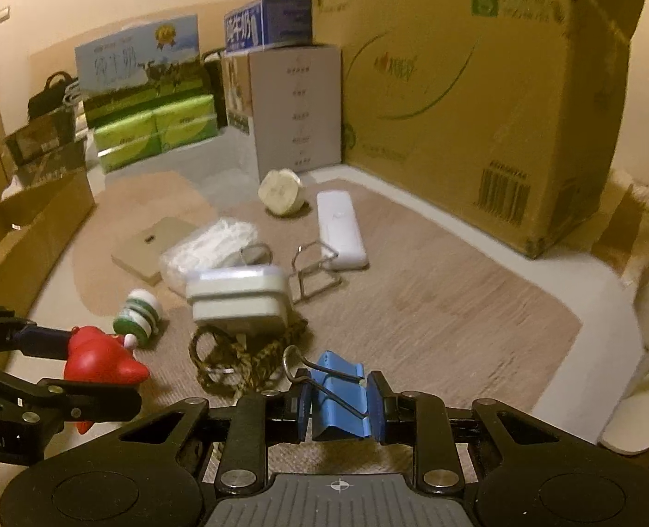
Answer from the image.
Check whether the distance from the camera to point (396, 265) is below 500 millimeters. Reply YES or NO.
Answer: YES
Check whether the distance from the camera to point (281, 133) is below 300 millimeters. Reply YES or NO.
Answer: NO
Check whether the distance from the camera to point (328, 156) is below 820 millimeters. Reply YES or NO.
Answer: YES
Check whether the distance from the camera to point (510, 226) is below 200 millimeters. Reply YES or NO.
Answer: NO
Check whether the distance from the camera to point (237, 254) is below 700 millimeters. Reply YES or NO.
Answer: YES
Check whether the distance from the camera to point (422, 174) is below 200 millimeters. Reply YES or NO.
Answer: NO
